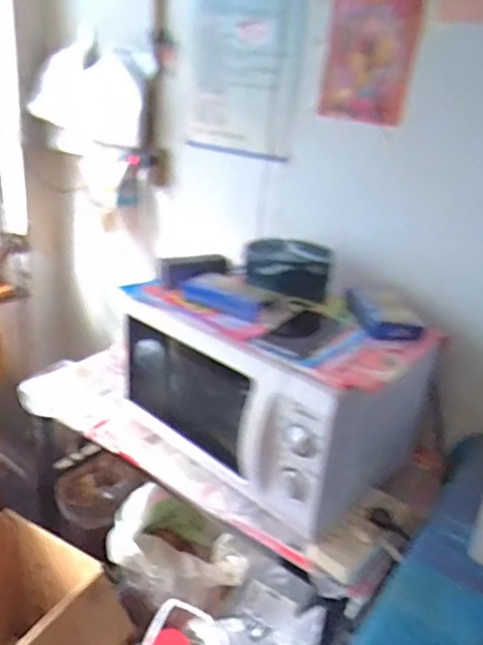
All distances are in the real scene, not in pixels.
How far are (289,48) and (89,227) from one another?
0.734 meters

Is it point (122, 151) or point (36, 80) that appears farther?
point (36, 80)

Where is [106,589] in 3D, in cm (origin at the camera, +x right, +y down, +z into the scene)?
(-27.9, 55.2, 112.1)

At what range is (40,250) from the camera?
167.5cm

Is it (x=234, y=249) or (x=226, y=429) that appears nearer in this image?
(x=226, y=429)

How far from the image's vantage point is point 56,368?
1275mm

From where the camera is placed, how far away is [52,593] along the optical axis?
127.8 centimetres

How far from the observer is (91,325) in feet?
5.577

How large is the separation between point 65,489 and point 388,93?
4.774ft

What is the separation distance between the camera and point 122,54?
1401 mm

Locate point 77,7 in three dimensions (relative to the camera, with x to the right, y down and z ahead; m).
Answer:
(-0.441, -0.845, 1.445)

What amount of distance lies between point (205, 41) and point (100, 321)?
0.840 m

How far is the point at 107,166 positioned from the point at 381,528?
3.624 ft

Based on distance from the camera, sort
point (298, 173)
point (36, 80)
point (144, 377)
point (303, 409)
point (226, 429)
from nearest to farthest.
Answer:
1. point (303, 409)
2. point (226, 429)
3. point (144, 377)
4. point (298, 173)
5. point (36, 80)

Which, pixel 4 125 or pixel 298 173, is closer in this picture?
pixel 298 173

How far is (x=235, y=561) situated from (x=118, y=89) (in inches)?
47.86

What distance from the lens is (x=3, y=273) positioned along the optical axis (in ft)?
5.166

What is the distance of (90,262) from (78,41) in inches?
23.82

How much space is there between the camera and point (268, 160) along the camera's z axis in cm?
122.6

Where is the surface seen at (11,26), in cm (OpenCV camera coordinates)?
(-66.6, -85.6, 156.3)

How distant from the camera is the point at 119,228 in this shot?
1.482 meters

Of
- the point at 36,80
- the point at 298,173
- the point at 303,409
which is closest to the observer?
the point at 303,409

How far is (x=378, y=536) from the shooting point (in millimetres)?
807
